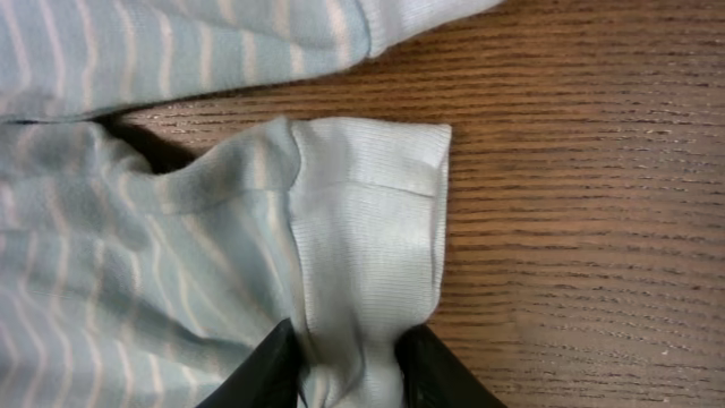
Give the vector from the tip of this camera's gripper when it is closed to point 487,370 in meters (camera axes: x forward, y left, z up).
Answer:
(0.004, -0.035, -0.010)

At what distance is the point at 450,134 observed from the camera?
0.08 m

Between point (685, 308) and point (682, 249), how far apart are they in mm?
16

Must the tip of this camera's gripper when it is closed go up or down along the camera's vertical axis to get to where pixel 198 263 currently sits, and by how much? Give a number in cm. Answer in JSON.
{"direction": "up", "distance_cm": 1.9}

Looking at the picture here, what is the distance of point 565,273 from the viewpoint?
0.294 ft

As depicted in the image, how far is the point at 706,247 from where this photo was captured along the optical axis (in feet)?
0.28

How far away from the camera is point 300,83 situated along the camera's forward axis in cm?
8.5

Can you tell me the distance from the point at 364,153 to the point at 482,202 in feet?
0.10

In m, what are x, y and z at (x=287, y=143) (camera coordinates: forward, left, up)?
(0.087, 0.017, 0.014)

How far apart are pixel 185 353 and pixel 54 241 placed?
47 millimetres

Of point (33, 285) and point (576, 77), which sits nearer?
point (576, 77)

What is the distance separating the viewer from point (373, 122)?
3.32 inches

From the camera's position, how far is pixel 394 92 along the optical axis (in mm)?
83

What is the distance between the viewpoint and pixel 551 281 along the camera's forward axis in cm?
9.0

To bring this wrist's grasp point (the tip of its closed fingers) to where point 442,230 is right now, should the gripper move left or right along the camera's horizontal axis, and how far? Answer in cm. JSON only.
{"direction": "right", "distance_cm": 2.0}

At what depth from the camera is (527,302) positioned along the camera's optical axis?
92mm

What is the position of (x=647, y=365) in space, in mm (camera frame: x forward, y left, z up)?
(93, -74, -42)

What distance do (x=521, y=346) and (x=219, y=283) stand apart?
0.08m

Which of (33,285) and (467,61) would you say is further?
(33,285)

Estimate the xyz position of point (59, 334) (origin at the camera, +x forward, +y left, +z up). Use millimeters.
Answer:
(107, 89, -39)

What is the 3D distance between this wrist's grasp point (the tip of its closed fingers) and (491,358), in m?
0.04

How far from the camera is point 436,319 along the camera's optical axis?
9.6cm

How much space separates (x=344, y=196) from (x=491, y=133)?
0.121ft

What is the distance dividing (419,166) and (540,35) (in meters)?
0.04
